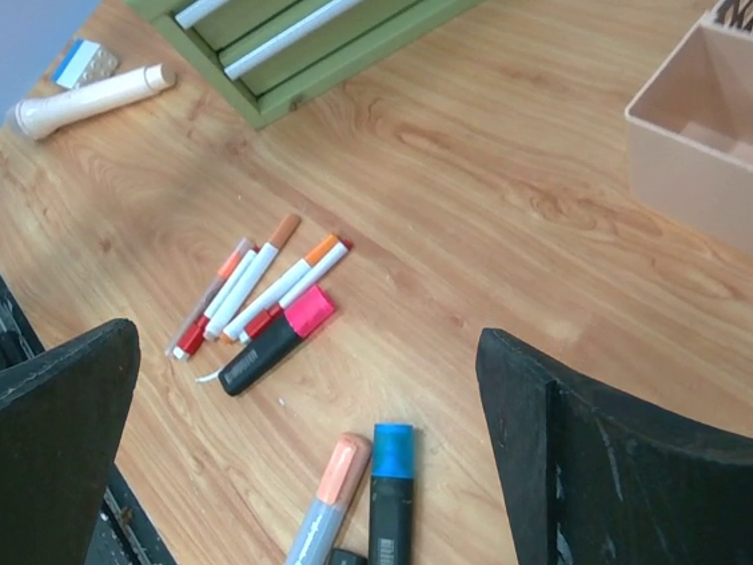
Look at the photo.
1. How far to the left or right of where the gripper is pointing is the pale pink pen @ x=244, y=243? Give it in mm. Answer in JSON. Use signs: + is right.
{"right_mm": -65}
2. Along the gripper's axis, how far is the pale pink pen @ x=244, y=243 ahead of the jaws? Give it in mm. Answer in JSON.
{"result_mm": 244}
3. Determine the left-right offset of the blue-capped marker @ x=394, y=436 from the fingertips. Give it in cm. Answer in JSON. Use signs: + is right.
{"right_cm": 4.7}
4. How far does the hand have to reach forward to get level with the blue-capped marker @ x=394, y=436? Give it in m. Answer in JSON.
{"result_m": 0.066}
